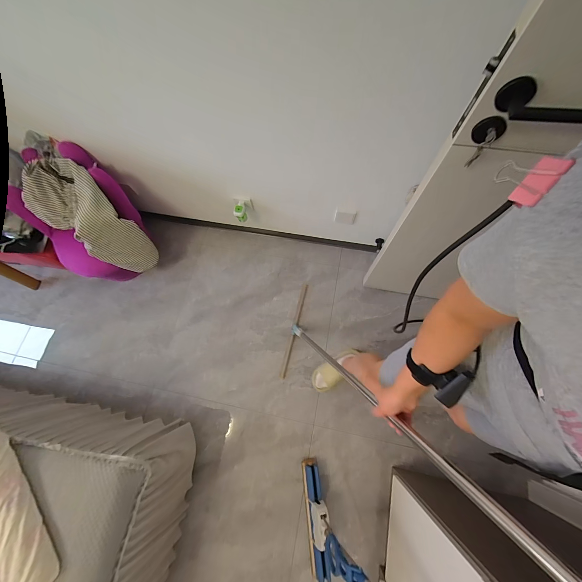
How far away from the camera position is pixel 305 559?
1.01 metres

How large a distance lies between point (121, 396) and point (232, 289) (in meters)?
0.74

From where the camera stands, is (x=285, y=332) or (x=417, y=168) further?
(x=285, y=332)

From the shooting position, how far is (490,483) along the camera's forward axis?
1.04 m

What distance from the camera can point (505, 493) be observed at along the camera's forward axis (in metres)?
1.01

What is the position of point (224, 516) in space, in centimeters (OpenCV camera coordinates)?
(-27.3, 92.3, 106.1)

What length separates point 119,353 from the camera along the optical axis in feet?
4.33

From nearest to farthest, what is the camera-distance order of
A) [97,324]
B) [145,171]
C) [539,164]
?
[539,164] → [145,171] → [97,324]

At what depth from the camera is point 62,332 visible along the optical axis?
53.43 inches

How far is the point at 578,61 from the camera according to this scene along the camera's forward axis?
37.8cm

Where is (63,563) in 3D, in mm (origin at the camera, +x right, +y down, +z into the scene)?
(-553, 662, 630)

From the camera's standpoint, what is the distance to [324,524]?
0.93 m

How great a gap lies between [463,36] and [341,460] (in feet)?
4.51

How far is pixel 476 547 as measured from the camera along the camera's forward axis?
581 millimetres

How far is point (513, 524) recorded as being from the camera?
0.32 meters

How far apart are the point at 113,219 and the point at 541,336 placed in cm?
128.1

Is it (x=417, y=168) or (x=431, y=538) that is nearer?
(x=431, y=538)

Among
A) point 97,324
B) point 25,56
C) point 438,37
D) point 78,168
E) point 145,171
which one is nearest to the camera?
point 438,37

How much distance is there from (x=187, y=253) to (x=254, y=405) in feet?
2.95

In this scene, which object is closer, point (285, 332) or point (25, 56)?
point (25, 56)

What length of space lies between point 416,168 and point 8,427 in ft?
5.14

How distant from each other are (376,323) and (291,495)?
2.749ft

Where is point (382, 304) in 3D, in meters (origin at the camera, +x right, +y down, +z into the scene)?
(0.467, 0.067, 1.330)
